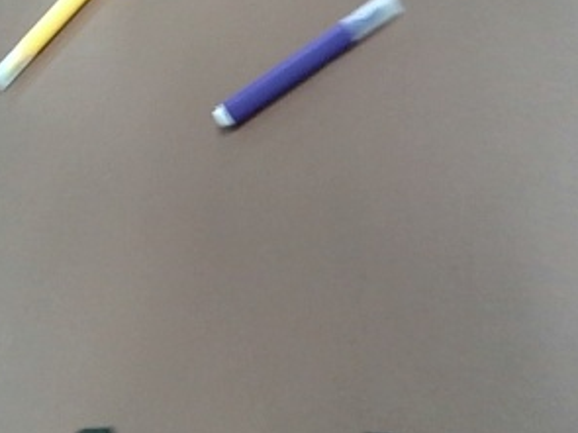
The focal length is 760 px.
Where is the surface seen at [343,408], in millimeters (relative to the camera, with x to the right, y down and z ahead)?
(25, 86, 344)

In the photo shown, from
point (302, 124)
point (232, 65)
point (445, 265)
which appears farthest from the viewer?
point (232, 65)

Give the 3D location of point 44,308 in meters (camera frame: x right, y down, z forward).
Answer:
(-0.144, 0.054, 0.448)

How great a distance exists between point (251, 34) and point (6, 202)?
202 millimetres

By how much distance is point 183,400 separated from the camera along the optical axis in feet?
1.24

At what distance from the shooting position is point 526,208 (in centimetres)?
36.1

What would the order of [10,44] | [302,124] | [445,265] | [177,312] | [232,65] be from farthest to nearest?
[10,44] > [232,65] > [302,124] > [177,312] > [445,265]

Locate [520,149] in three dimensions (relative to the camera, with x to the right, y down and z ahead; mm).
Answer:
(116, -34, 380)

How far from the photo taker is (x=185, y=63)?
0.52 meters

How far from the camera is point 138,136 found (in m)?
0.50

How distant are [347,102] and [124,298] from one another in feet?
0.56

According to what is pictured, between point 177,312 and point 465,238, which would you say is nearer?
point 465,238

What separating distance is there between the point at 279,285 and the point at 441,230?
0.09 m

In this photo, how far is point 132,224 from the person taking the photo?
18.02 inches

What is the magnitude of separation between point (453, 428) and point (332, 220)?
12.8cm

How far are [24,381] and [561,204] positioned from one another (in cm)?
30.0

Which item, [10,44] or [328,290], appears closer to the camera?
[328,290]

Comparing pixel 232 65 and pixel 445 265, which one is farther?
pixel 232 65

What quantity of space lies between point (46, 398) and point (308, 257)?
0.531 feet

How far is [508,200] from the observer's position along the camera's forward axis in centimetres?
36.8

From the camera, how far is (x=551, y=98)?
39.0 cm

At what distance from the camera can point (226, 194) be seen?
44.0 cm

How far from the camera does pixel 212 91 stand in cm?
49.5
